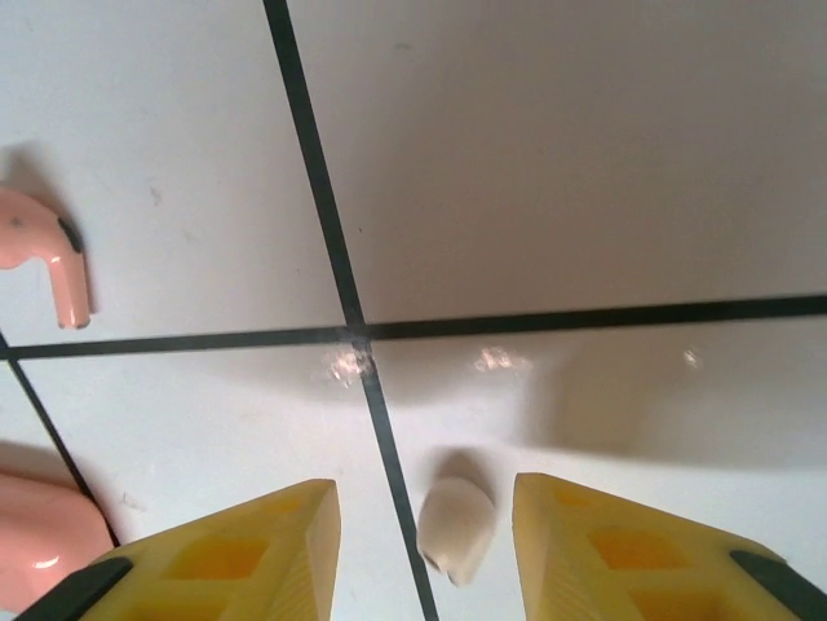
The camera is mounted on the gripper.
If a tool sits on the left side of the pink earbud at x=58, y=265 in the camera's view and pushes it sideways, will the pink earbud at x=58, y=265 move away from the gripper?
no
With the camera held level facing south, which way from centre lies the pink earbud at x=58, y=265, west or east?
east
